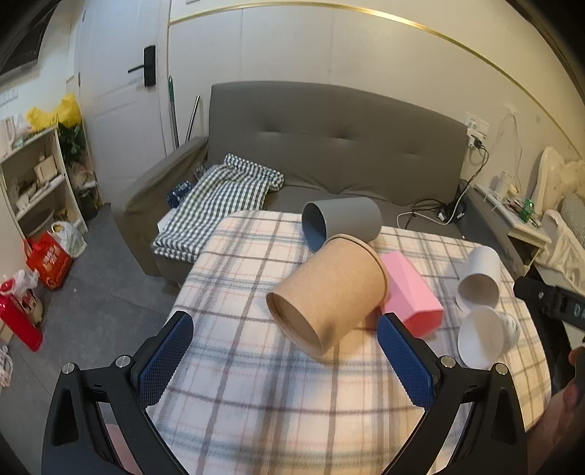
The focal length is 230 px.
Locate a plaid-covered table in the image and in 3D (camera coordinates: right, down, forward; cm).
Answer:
[256, 384], at (-2.5, 11.9, 17.4)

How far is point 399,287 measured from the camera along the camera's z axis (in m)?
0.20

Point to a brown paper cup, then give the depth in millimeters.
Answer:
(329, 292), 167 millimeters

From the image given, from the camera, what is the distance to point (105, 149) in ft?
3.56

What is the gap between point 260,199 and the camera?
74.0cm

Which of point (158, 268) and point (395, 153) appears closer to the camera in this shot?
point (158, 268)

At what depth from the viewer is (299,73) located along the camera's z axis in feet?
2.44

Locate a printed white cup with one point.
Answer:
[486, 336]

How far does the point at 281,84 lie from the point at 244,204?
52.3 centimetres

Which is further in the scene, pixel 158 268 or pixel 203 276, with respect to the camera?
pixel 158 268

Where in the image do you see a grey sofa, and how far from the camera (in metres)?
(329, 146), 0.820 metres

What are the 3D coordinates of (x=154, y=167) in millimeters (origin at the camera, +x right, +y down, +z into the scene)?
(-492, -316, 714)

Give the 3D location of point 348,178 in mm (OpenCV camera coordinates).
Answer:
(268, -295, 873)

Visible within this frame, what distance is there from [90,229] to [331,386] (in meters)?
1.75

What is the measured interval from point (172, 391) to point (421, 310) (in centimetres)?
23.7

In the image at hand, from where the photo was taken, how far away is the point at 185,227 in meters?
0.64

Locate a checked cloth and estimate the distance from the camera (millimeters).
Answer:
(219, 197), 711 millimeters

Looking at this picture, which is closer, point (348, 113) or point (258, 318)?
point (258, 318)

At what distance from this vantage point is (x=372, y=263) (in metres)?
0.18

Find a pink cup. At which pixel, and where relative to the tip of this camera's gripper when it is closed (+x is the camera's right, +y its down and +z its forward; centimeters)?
(410, 292), offset (12.1, 0.6, 5.8)

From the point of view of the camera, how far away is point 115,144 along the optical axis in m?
1.05

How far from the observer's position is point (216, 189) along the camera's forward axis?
29.42 inches

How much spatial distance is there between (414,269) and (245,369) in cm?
20.3
